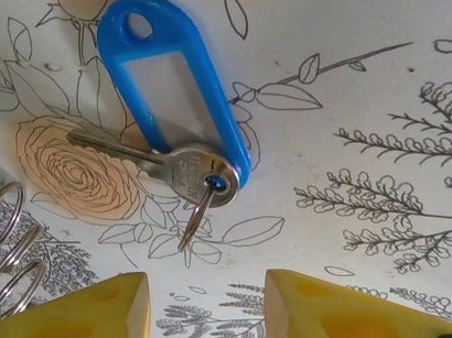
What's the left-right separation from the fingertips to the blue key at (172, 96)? Just about 0.7 cm to the left.
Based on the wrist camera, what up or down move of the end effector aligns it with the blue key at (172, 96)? Moving 4.1 cm up aligns it.
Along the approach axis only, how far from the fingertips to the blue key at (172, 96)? 1.3 cm along the approach axis.
